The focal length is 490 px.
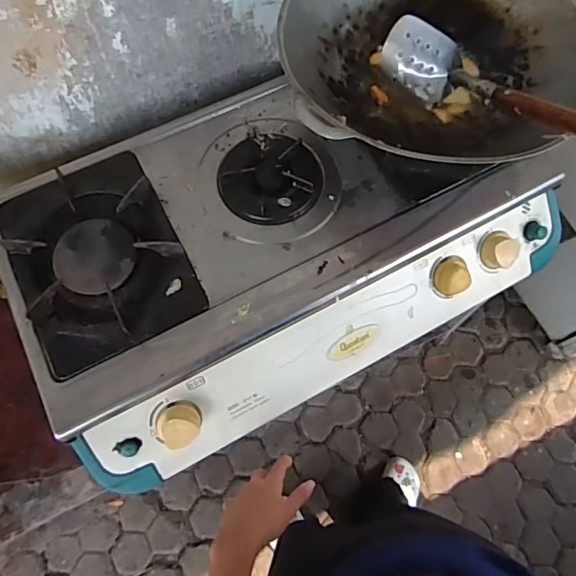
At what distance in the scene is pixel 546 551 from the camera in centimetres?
128.2

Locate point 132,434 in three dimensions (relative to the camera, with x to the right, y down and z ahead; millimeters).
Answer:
(-187, 176, 601)

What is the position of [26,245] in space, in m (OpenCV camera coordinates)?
(-0.315, -0.051, 0.596)

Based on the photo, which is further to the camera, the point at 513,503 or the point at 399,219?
the point at 513,503

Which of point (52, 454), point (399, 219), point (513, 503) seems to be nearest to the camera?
point (399, 219)

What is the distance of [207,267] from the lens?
24.27 inches

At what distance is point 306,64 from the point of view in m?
0.596

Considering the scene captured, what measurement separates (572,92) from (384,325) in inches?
14.22

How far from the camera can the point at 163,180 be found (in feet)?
2.176

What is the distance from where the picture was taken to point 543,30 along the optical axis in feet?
2.022

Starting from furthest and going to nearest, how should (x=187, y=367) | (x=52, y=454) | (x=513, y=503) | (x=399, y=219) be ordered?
(x=513, y=503), (x=52, y=454), (x=399, y=219), (x=187, y=367)

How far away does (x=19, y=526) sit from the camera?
128.7cm

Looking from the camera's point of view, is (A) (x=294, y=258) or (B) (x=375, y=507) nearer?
(A) (x=294, y=258)

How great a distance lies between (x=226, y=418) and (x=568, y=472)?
1167 millimetres

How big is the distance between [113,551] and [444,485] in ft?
2.904

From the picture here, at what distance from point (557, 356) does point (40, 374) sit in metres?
1.382

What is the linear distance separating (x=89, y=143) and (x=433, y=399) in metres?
1.118

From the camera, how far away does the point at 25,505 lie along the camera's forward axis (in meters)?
1.293

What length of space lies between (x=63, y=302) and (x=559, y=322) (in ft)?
4.119

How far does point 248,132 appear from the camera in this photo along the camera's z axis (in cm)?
67.0

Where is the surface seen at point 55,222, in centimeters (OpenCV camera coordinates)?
(-30.2, -8.5, 64.2)

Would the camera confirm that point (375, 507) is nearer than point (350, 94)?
No

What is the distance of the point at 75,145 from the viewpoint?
73.3 cm
